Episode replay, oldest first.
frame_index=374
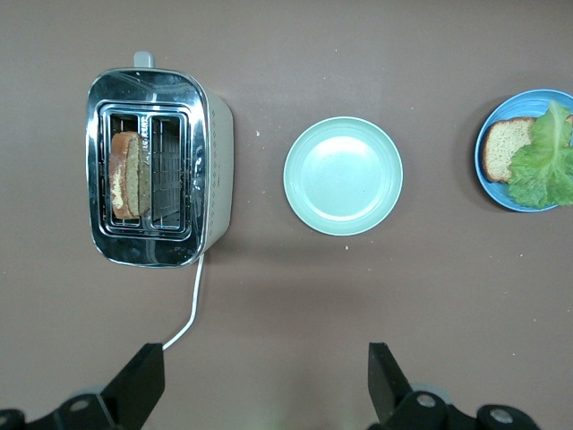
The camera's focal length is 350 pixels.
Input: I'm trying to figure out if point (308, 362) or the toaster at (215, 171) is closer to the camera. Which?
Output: toaster at (215, 171)
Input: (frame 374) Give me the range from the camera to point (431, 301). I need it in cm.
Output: 64
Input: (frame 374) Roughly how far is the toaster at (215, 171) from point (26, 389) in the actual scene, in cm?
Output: 63
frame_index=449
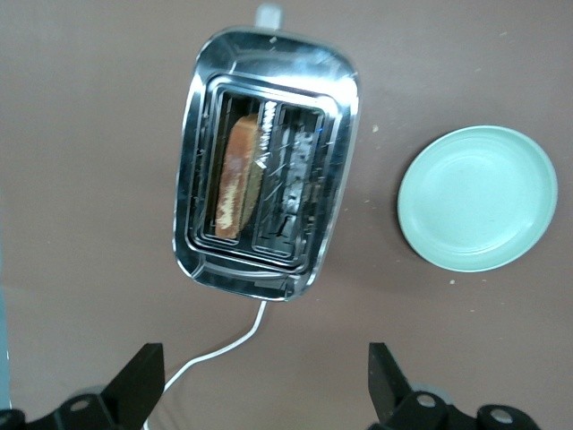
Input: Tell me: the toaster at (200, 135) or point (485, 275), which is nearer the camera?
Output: toaster at (200, 135)
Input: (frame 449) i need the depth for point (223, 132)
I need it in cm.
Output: 32
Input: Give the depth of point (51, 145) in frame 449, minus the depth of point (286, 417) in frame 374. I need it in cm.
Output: -16
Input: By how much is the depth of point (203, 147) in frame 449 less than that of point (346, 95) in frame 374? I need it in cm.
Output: 27
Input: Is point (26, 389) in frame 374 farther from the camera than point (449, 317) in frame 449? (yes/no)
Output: Yes
